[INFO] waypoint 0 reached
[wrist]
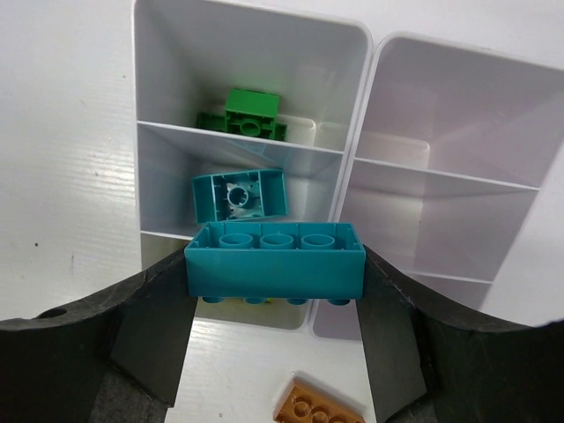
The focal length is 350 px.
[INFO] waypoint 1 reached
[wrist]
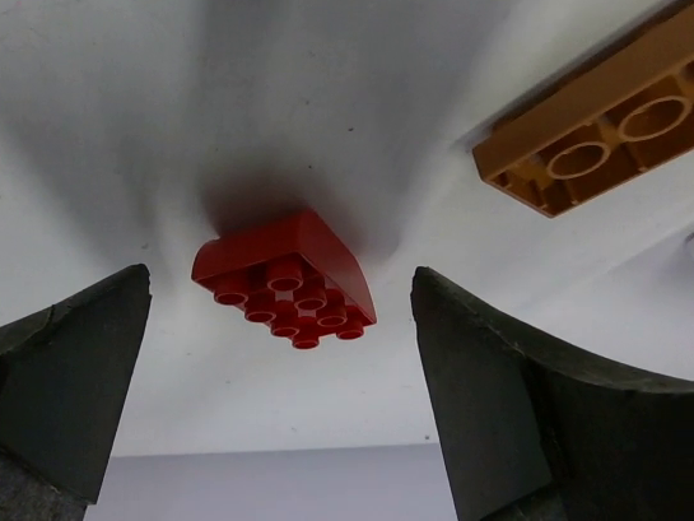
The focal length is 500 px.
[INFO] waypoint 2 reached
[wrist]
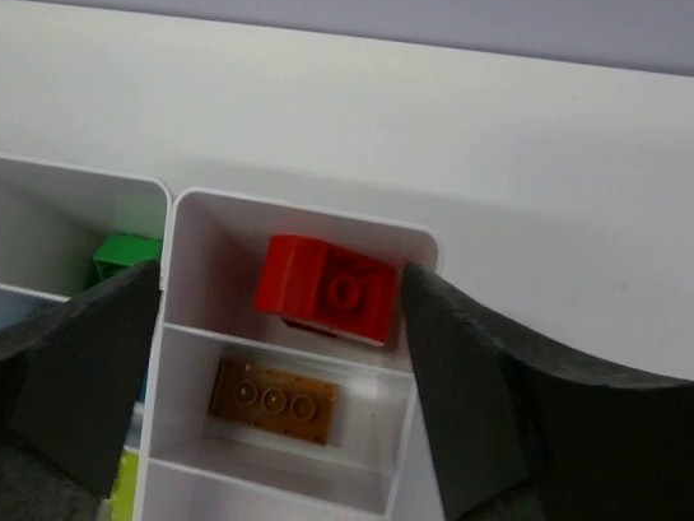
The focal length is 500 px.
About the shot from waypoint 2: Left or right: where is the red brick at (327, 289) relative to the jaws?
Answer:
Right
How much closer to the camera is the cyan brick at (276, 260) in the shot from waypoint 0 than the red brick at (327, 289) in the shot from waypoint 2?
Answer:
0.089m
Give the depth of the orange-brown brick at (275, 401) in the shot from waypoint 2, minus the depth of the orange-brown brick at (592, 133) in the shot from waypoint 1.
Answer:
0.166m
